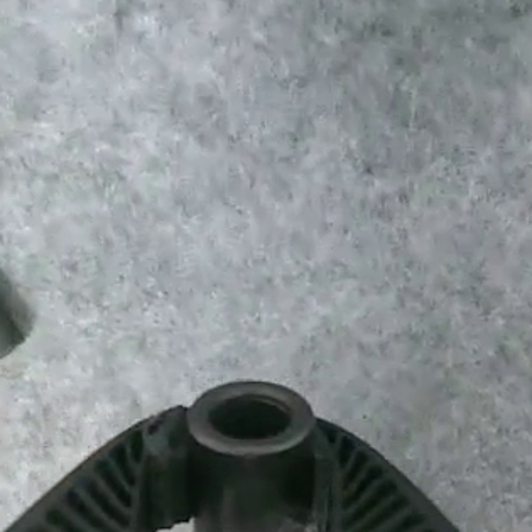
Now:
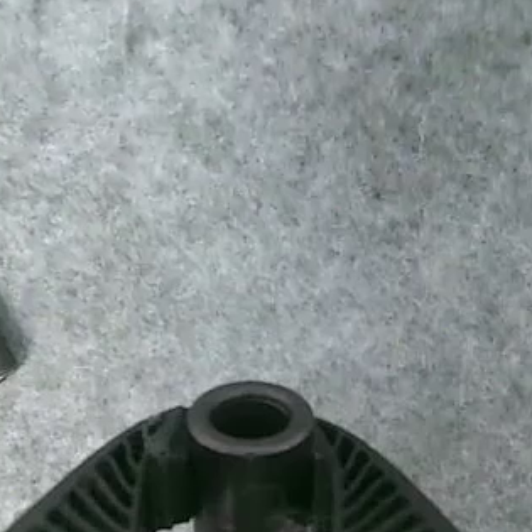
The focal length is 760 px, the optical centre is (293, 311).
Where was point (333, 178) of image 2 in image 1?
[325, 153]
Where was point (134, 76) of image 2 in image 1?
[124, 52]
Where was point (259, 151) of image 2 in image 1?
[252, 127]
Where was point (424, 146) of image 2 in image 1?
[415, 120]
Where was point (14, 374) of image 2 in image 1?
[21, 345]
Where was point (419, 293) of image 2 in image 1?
[410, 261]
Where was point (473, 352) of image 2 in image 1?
[461, 316]
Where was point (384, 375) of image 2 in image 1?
[376, 340]
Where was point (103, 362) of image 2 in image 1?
[107, 333]
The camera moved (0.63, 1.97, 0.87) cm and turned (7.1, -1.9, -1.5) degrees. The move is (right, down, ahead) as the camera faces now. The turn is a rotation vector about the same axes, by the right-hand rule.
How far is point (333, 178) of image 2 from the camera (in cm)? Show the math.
Same point in image 1: (325, 153)
Lens distortion: small
With the camera's turn undone = (325, 153) rotated by (-7.1, 1.9, 1.5) degrees = (352, 250)
Shift in y = 250 - 178 = 72 px
Pixels from centre = 250 - 311 = -61 px
Depth = (focal length * move down - pixels from centre * move ahead) / shift = (760 * 1.97 - (-61) * 0.87) / 72 = (1497.2 - (-53.07)) / 72 = 1550.27 / 72 = 21.5 cm
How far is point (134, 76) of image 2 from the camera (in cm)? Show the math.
Same point in image 1: (124, 52)
Lens distortion: small
With the camera's turn undone = (124, 52) rotated by (-7.1, 1.9, 1.5) degrees = (161, 151)
Shift in y = 151 - 76 = 75 px
Pixels from centre = 151 - 311 = -160 px
Depth = (focal length * move down - pixels from centre * move ahead) / shift = (760 * 1.97 - (-160) * 0.87) / 75 = (1497.2 - (-139.2)) / 75 = 1636.4 / 75 = 21.8 cm
